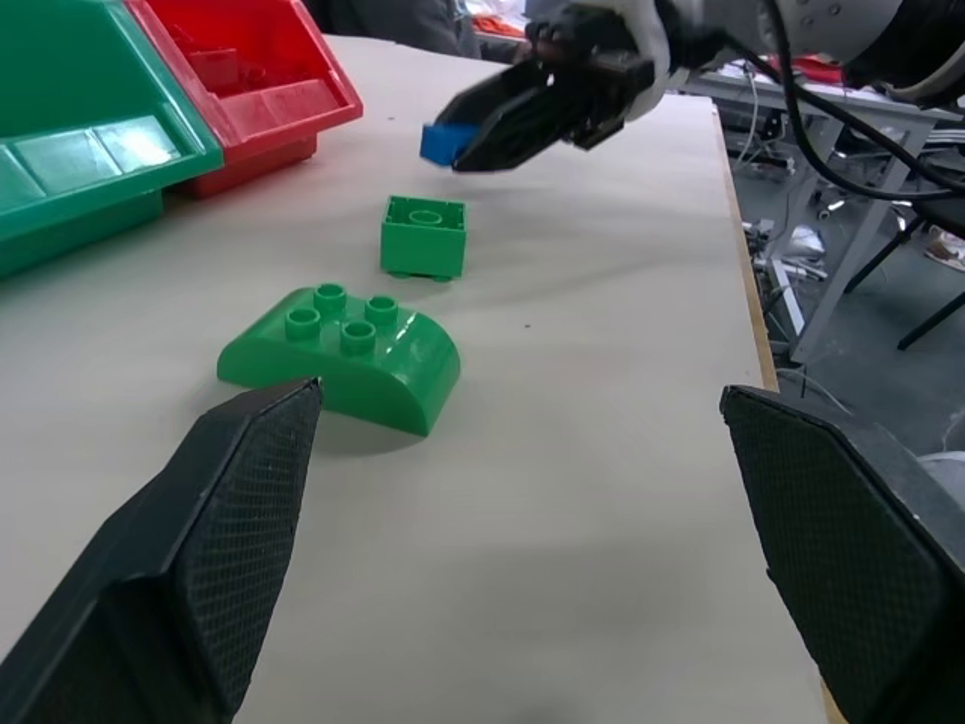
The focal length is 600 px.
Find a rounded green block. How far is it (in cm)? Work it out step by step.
Position in the image: (383, 361)
Edge pixels: (253, 324), (455, 380)
Size in pixels = √((455 - 253)² + (380 - 324)²) = 210 px
Real size ≈ 5.8 cm
Distance = focal length · real size / size in pixels = 600 · 5.8 / 210 = 16.6 cm
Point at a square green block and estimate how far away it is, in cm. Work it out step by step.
Position in the image: (424, 230)
Edge pixels: (381, 233), (465, 242)
Size in pixels = √((465 - 381)² + (242 - 233)²) = 84 px
Real size ≈ 3.1 cm
Distance = focal length · real size / size in pixels = 600 · 3.1 / 84 = 22.1 cm
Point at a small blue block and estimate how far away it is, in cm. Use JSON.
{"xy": [444, 142], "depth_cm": 29.5}
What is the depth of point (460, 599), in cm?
11.8
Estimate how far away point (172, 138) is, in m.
0.223
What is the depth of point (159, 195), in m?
0.240
